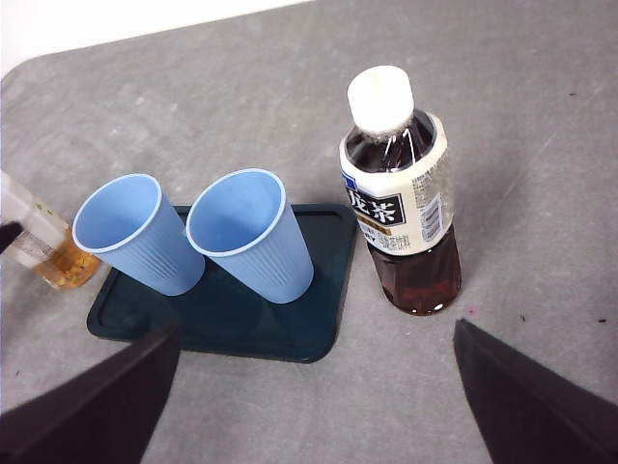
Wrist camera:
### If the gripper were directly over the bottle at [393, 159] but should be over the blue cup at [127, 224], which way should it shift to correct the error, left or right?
left

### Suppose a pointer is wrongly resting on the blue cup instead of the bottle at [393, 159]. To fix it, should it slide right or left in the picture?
right

